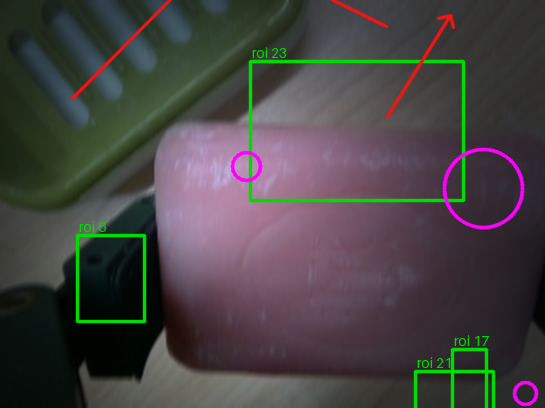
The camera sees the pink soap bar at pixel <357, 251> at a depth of 7.1cm.
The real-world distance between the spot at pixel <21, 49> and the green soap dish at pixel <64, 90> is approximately 2.1cm.
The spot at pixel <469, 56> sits 14.3cm from the camera.
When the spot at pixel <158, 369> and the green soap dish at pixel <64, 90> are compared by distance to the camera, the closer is the green soap dish at pixel <64, 90>.
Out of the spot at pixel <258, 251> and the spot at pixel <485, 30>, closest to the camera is the spot at pixel <258, 251>.
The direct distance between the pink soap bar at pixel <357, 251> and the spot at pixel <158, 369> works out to 14.2cm.
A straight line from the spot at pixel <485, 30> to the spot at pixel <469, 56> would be 1.1cm long.
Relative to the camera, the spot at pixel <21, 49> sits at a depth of 14.9cm.
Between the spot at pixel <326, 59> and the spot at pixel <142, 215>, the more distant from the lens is the spot at pixel <326, 59>.
